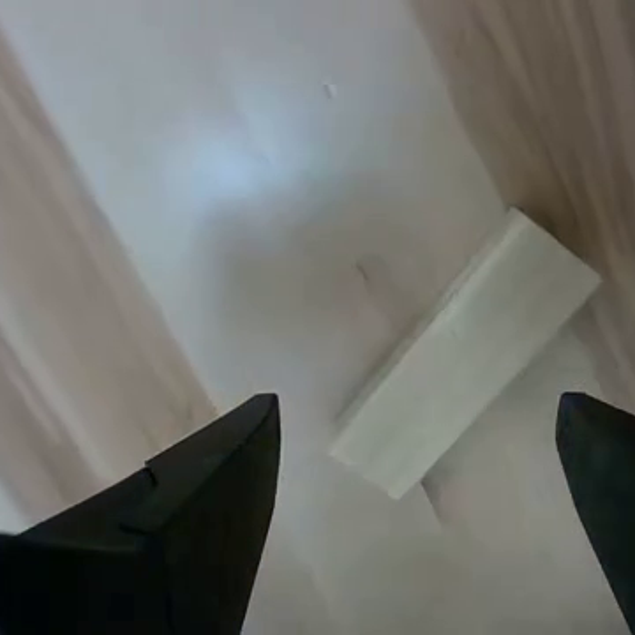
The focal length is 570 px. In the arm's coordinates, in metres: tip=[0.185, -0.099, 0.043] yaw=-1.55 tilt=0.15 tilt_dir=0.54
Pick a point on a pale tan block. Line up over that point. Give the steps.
Pale tan block: pixel (466, 353)
Where the gripper would land: (416, 364)
Offset right in the picture ≈ 0.012 m
Offset up in the picture ≈ 0.003 m
Picture right, in the arm's axes = (cos(yaw), sin(yaw)) = (cos(-1.55), sin(-1.55)) = (0.021, -1.000)
Picture up, in the arm's axes = (-sin(yaw), cos(yaw)) = (1.000, 0.021)
Move = offset right × picture right + offset up × picture up = 0.012 × (0.021, -1.000) + 0.003 × (1.000, 0.021) = (0.003, -0.012) m
New position = tip + move = (0.185, -0.099) + (0.003, -0.012) = (0.188, -0.111) m
Distance to move = √(0.003² + (-0.012)²) = 0.012 m
Lined up already (within 0.02 m)? 0.012 < 0.02, so yes
